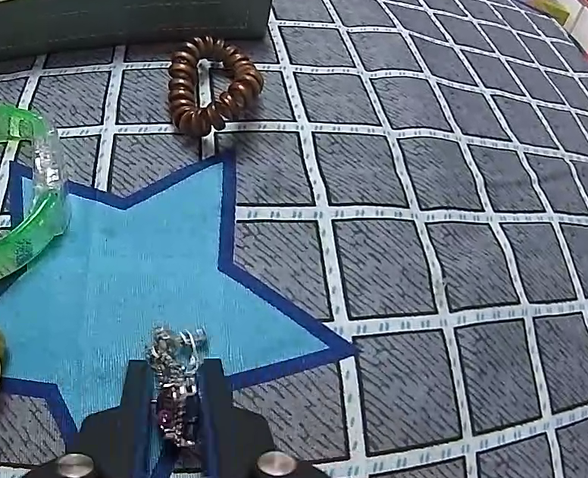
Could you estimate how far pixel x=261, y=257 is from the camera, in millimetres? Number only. 154
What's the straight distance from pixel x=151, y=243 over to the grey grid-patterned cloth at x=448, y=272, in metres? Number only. 0.107
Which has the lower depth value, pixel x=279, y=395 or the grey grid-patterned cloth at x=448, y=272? pixel x=279, y=395
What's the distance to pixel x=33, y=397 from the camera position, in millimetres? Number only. 112
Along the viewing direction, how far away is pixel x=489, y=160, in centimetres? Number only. 21.0
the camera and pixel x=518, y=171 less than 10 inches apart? yes
